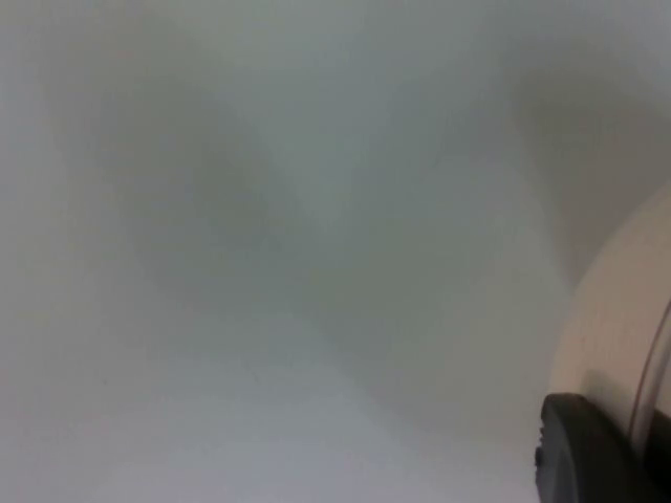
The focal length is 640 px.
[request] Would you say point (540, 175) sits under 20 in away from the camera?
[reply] Yes
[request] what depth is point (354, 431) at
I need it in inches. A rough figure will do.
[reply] About 9 in
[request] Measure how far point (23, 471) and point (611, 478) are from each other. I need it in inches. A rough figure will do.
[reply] About 9 in
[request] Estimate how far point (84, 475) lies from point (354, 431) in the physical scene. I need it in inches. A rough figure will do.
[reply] About 4 in
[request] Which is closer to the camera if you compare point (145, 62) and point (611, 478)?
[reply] Point (611, 478)
